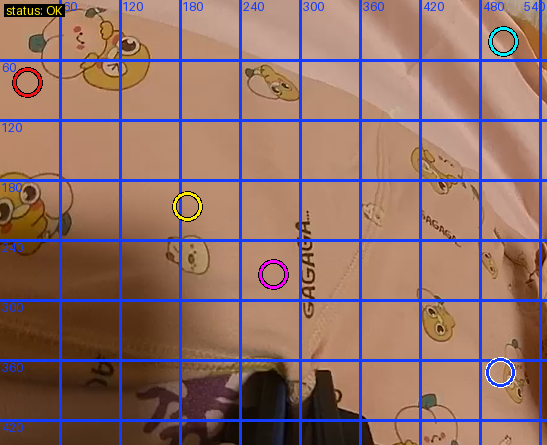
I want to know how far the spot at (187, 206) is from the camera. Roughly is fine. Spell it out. ten centimetres
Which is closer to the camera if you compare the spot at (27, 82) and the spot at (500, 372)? the spot at (27, 82)
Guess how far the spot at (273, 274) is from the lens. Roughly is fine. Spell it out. eleven centimetres
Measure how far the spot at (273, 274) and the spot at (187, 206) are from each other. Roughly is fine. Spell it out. three centimetres
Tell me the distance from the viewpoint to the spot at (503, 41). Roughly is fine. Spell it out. twenty-six centimetres
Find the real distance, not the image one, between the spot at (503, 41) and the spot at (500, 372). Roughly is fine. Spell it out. twenty-seven centimetres
